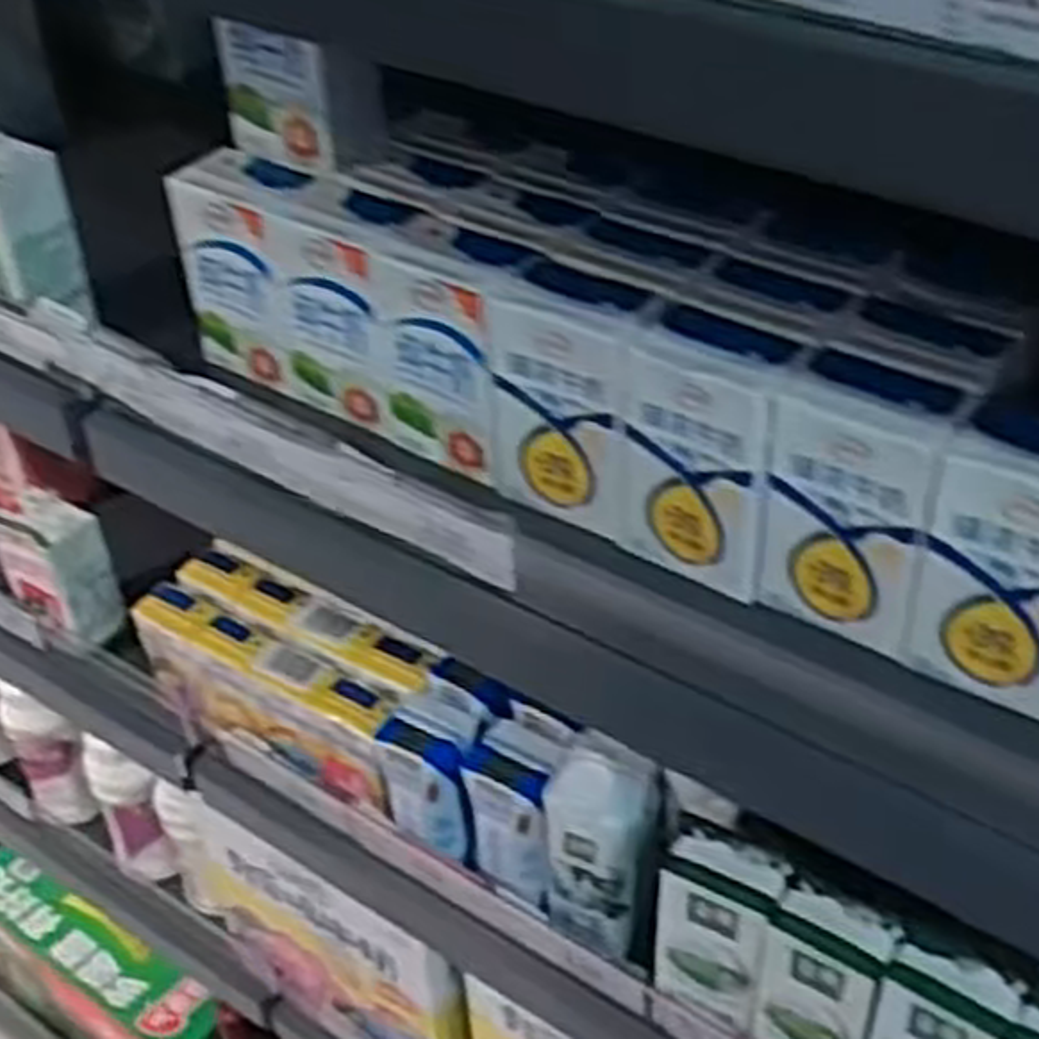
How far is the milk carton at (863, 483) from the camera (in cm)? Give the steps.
Edges: (881, 361), (812, 624)
Physical size ≈ 10.6 cm
Size in the image = √((881 − 812)² + (624 − 361)²) = 272 px
Focal length ≈ 1410 px
Depth = focal length × physical size ÷ size in the image = 1410 × 10.6 ÷ 272 = 54.9 cm
